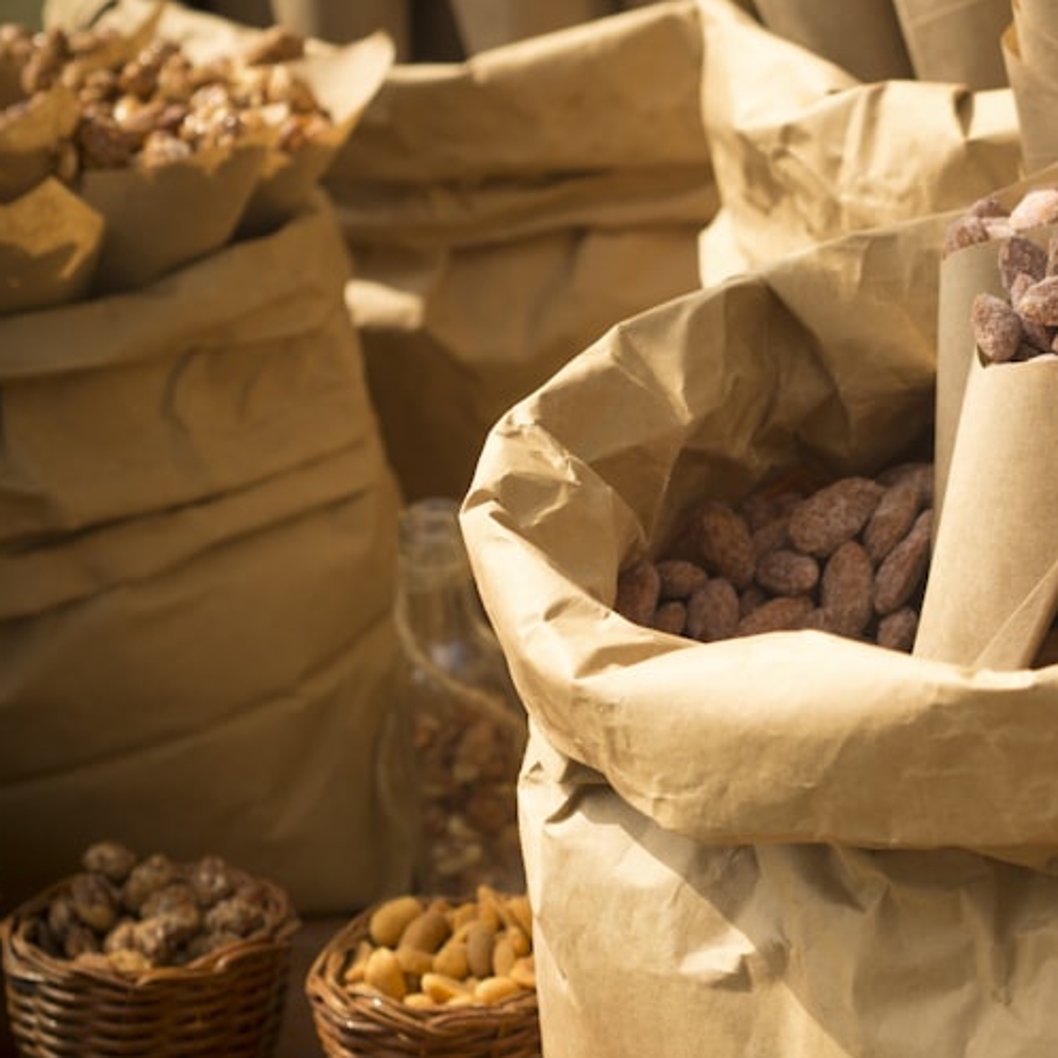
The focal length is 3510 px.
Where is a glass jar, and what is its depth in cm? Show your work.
Pixel: (456, 714)
Edges: (431, 501), (473, 888)
Apparent size = sqrt((473 - 431)**2 + (888 - 501)**2) = 389 px
Real size ~ 14.0 cm
Distance = focal length * real size / apparent size = 3510 * 14.0 / 389 = 126.3 cm
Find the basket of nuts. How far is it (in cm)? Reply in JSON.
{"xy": [147, 999], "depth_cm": 110.9}
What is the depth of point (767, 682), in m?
0.890
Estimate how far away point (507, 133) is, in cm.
145.0
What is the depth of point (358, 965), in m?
1.102
